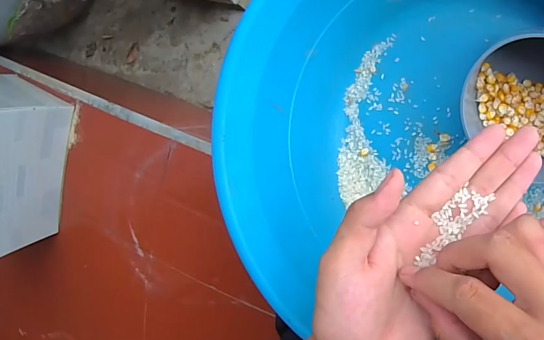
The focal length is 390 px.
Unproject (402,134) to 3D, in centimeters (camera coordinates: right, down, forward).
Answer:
(12.4, -3.5, 36.1)

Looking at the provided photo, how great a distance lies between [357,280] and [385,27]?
0.251m

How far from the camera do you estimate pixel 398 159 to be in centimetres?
36.4

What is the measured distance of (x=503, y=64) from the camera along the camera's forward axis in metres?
0.286

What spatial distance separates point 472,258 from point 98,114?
2.178 feet

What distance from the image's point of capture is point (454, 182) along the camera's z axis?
0.217 m

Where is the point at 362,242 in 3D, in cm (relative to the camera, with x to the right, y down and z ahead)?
(4.9, 4.0, 20.8)

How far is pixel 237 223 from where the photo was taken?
0.986 feet

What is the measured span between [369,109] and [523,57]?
0.155 metres

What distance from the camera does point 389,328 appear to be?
0.214 m

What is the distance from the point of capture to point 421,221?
22.1 cm

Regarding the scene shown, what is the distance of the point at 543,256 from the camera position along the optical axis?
16.0cm

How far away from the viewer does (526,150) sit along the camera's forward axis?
0.205 meters

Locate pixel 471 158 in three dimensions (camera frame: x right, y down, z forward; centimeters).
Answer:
(11.9, -0.8, 21.5)

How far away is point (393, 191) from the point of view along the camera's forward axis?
7.83 inches
